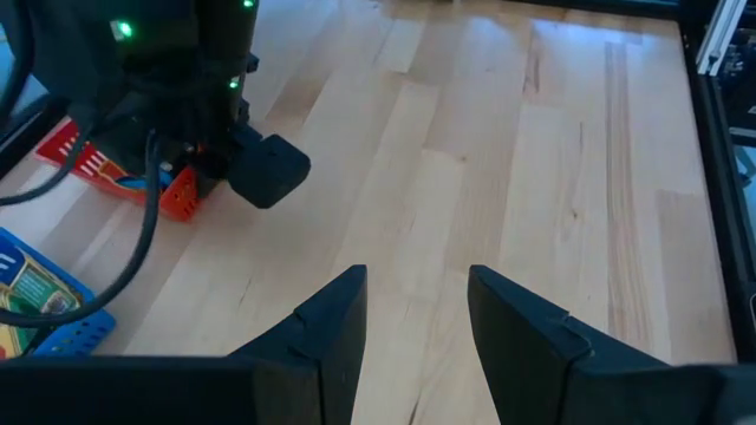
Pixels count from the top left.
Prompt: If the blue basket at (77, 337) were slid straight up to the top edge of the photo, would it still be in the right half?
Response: no

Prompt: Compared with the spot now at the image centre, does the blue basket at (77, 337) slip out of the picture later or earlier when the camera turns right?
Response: earlier

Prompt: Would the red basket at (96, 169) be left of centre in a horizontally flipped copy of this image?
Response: no

